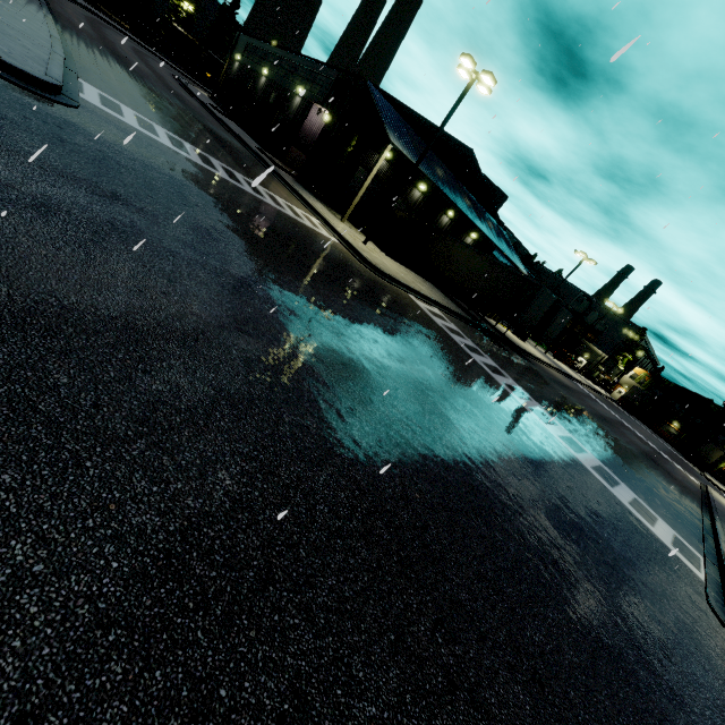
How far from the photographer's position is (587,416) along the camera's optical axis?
2320cm

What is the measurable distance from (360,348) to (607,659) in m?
6.10

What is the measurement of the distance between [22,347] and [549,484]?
371 inches

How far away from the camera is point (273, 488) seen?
3.46 meters

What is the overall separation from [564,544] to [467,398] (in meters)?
4.23

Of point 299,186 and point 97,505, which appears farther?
point 299,186

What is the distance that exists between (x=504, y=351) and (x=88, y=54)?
26.9m

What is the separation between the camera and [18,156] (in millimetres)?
5516

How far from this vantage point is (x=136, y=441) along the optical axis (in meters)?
2.99

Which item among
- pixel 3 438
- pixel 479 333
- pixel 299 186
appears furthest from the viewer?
pixel 299 186

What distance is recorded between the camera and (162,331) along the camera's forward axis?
430cm

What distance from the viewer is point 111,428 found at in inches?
116

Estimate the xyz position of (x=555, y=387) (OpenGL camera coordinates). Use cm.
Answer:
(1336, -176, -2508)

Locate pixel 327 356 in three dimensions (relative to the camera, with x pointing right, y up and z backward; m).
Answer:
(-0.63, 0.11, -6.57)

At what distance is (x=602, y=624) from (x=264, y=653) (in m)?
5.10

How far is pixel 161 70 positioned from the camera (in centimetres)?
3644

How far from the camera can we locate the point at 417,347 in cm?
1098

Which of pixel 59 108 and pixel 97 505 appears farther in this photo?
pixel 59 108

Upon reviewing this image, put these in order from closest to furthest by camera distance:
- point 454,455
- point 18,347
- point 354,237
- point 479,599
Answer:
point 18,347
point 479,599
point 454,455
point 354,237

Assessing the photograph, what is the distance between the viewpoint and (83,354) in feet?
11.0

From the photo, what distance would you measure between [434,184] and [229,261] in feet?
70.7

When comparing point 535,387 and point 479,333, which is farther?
point 479,333

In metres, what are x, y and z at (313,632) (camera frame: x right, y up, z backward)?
(-0.36, -1.97, -2.64)
